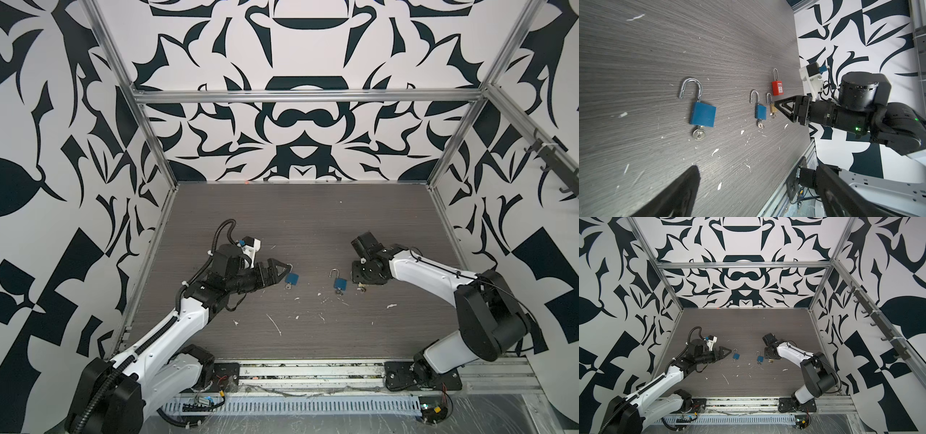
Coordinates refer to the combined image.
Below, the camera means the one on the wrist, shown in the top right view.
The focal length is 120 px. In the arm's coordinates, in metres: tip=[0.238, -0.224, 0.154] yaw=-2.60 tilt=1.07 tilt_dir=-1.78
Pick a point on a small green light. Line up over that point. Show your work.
Small green light: pixel (856, 128)
Spot straight below the gripper: (755, 173)
Gap right in the image ≈ 0.251 m
Gap up in the image ≈ 0.038 m
Image right, in the arm's axes = (cos(yaw), sin(yaw)) = (cos(-2.60), sin(-2.60)) = (-0.857, -0.516)
Image up, in the arm's axes = (-sin(yaw), cos(yaw)) = (0.516, -0.857)
Move = gap right × image right + gap up × image up = 0.251 × (-0.857, -0.516) + 0.038 × (0.516, -0.857) = (-0.195, -0.162) m
Target = tip + move = (0.238, -0.224) + (-0.195, -0.162) = (0.043, -0.386) m
Length of the move = √((-0.195)² + (-0.162)²) = 0.254 m
Lined up already (within 0.02 m)? 0.254 ≥ 0.02, so no
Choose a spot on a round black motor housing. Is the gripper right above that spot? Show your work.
Round black motor housing: pixel (860, 89)
Spot straight below the gripper: (755, 173)
Gap right in the image ≈ 0.191 m
Gap up in the image ≈ 0.099 m
Image right, in the arm's axes = (cos(yaw), sin(yaw)) = (cos(-2.60), sin(-2.60)) = (-0.857, -0.516)
Image up, in the arm's axes = (-sin(yaw), cos(yaw)) = (0.516, -0.857)
Move = gap right × image right + gap up × image up = 0.191 × (-0.857, -0.516) + 0.099 × (0.516, -0.857) = (-0.113, -0.183) m
Target = tip + move = (0.238, -0.224) + (-0.113, -0.183) = (0.125, -0.407) m
Length of the move = √((-0.113)² + (-0.183)²) = 0.215 m
Lined up (within 0.02 m)? 0.215 ≥ 0.02, so no
